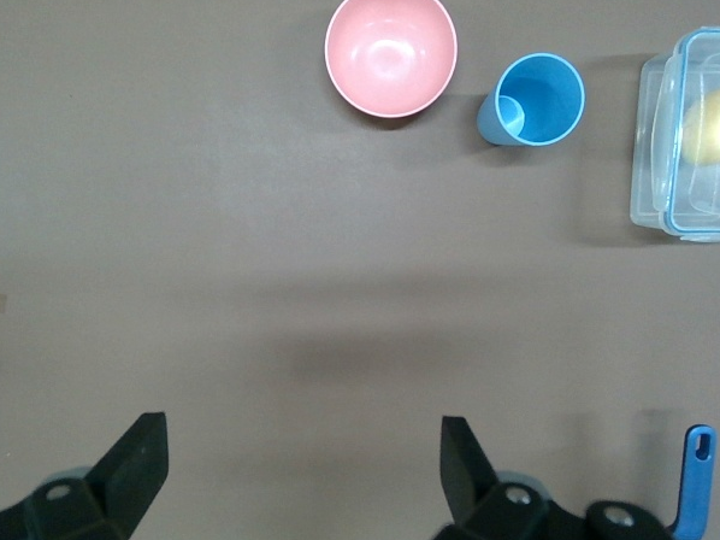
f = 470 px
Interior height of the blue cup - 10.2 cm
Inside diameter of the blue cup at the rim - 7.6 cm
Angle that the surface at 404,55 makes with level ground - 13°
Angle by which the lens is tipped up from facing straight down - 8°
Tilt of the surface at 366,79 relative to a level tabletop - 12°
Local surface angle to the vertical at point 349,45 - 54°
